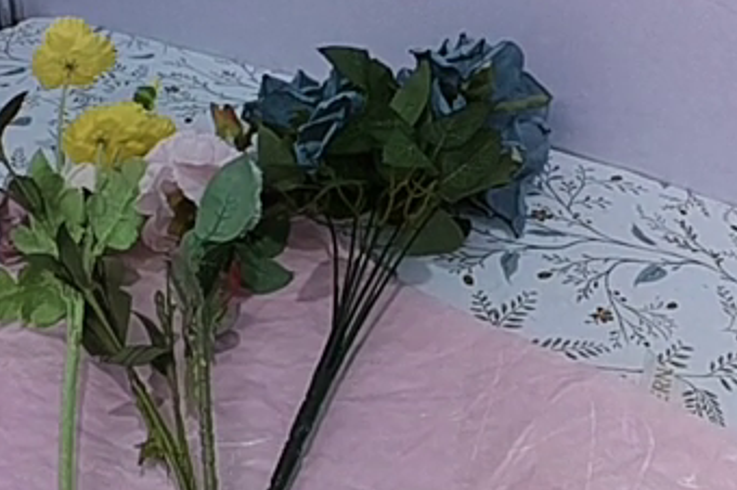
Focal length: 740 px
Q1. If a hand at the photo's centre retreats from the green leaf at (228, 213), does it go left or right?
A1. right

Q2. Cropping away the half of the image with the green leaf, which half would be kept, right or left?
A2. right

